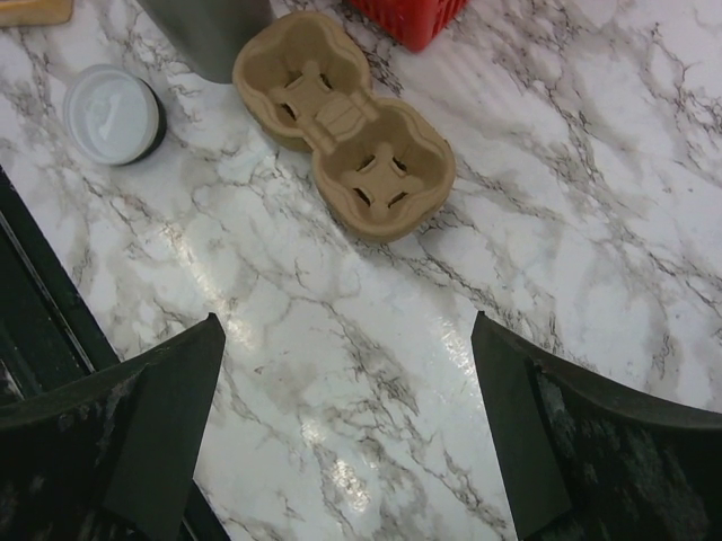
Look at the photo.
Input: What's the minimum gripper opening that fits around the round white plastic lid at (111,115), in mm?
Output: 97 millimetres.
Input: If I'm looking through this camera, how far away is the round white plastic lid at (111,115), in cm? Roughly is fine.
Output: 43 centimetres.
